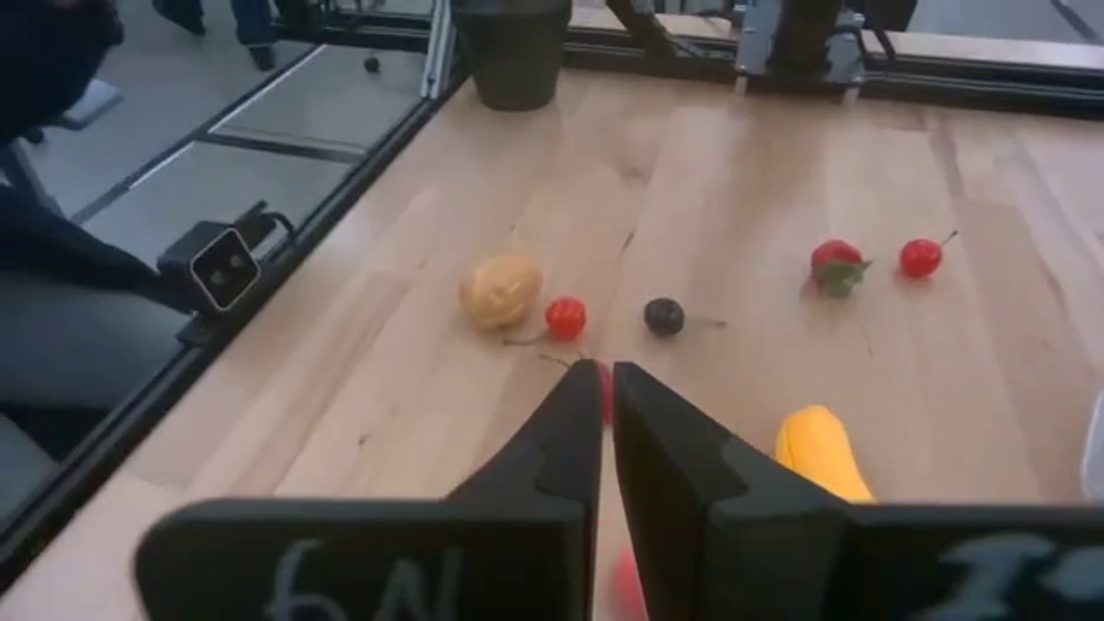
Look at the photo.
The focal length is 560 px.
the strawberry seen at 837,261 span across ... 3.5 centimetres
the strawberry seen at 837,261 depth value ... 36.6 centimetres
